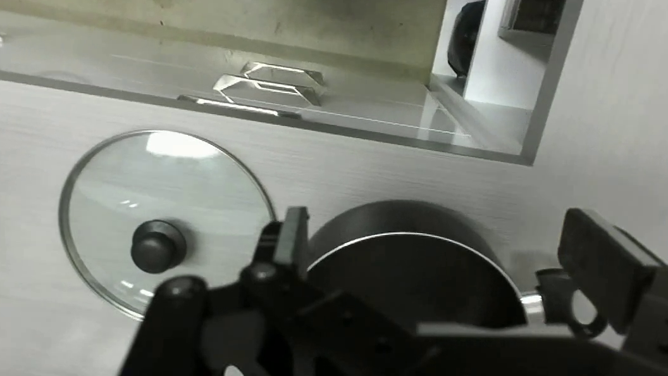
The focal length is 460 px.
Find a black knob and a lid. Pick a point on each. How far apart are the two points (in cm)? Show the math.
Black knob: at (157, 240), depth ≈ 48.5 cm
Lid: at (166, 212), depth ≈ 52.9 cm
Difference in the image plane ≈ 2.7 cm
Depth difference = 52.9 − 48.5 = 4.4 cm
Total distance = √(difference in the image plane² + depth difference²) = √(2.7² + 4.4²) = 5.2 cm
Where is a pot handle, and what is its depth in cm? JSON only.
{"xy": [556, 288], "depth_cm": 42.4}
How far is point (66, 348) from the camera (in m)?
0.600
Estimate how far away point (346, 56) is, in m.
1.343
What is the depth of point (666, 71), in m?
0.463
